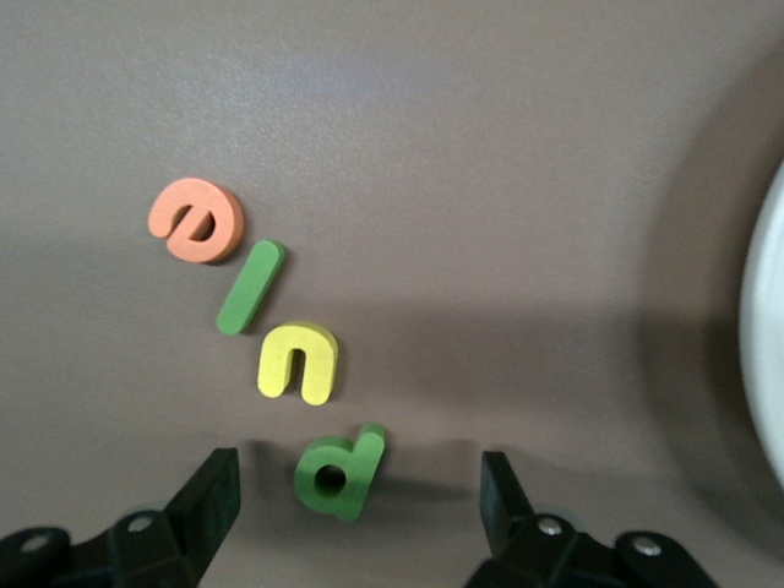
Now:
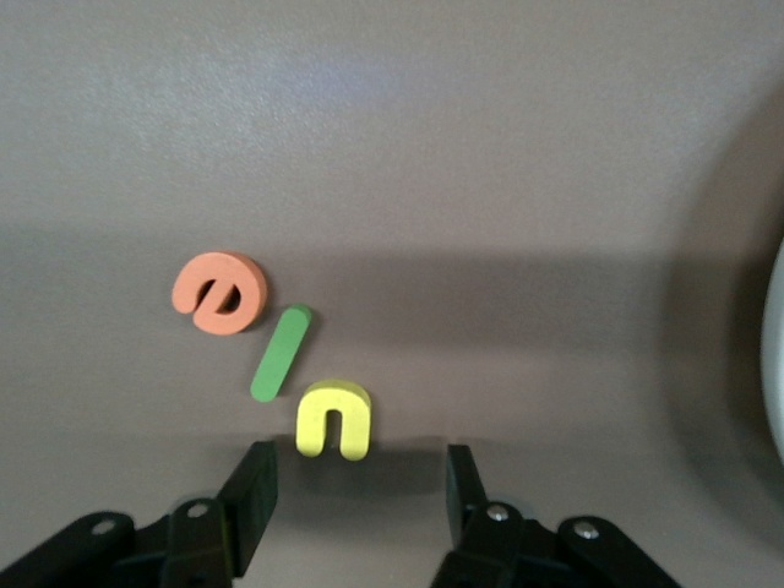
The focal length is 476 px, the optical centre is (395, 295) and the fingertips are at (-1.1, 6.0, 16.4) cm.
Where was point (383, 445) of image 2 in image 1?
[350, 396]
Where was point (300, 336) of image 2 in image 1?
[270, 270]
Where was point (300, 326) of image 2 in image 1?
[271, 259]
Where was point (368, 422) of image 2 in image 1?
[331, 364]
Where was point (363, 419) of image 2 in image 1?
[327, 361]
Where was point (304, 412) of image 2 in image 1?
[267, 349]
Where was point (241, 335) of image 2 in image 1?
[213, 267]
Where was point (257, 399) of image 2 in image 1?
[223, 333]
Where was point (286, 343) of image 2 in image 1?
[255, 276]
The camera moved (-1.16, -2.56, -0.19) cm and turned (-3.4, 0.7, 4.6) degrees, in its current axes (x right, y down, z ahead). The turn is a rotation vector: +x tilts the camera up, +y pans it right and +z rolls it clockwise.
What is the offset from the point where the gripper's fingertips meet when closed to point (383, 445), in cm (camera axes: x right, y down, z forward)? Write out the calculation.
In image 1: (350, 396)
Lens distortion: small
Without the rotation = (350, 396) rotated by (3.4, -0.7, -4.6) degrees = (352, 370)
Disparity in y = 370 − 445 = -75 px
Pixels from centre = 370 − 295 = 75 px
Depth = (focal length × move down − pixels from centre × move ahead) / disparity = (476 × (-2.56) − 75 × (-0.19)) / (-75) = (-1218.56 − (-14.25)) / (-75) = -1204.31 / (-75) = 16.1 cm
Right of the camera = (x − centre x) × depth / focal length = (383 − 395) × 16.1 / 476 = -0.4 cm
Down from the camera = (y − centre y) × depth / focal length = (445 − 295) × 16.1 / 476 = 5.1 cm
From the fingertips = (right, down, depth) − fingertips = (-0.4, 5.1, 16.1) − (-1.1, 6.0, 16.4) = (0.7, -0.9, -0.3) cm
Is that point where the fingertips would close? yes
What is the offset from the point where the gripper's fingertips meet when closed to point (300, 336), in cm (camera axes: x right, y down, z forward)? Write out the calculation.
In image 1: (270, 270)
Lens distortion: small
Without the rotation = (270, 270) rotated by (3.4, -0.7, -4.6) degrees = (260, 252)
Disparity in y = 252 − 336 = -84 px
Pixels from centre = 252 − 295 = -43 px
Depth = (focal length × move down − pixels from centre × move ahead) / disparity = (476 × (-2.56) − (-43) × (-0.19)) / (-84) = (-1218.56 − 8.17) / (-84) = -1226.73 / (-84) = 14.6 cm
Right of the camera = (x − centre x) × depth / focal length = (300 − 395) × 14.6 / 476 = -2.9 cm
Down from the camera = (y − centre y) × depth / focal length = (336 − 295) × 14.6 / 476 = 1.3 cm
From the fingertips = (right, down, depth) − fingertips = (-2.9, 1.3, 14.6) − (-1.1, 6.0, 16.4) = (-1.8, -4.7, -1.8) cm
Is that point where the fingertips would close? no
